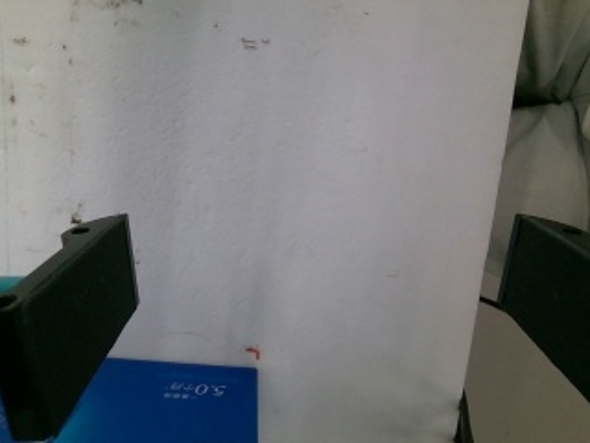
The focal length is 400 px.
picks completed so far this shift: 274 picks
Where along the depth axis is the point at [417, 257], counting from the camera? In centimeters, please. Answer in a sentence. That's 25.8 cm.
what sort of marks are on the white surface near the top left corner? it has scattered dark brownish specks and smudges there.
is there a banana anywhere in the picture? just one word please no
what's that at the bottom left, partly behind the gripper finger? a flat blue box
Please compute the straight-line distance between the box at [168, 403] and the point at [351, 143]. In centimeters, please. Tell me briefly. Somewhere around 18.0 cm.
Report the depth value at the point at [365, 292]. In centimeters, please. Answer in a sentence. I'd say 25.8 cm.
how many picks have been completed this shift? 274 picks
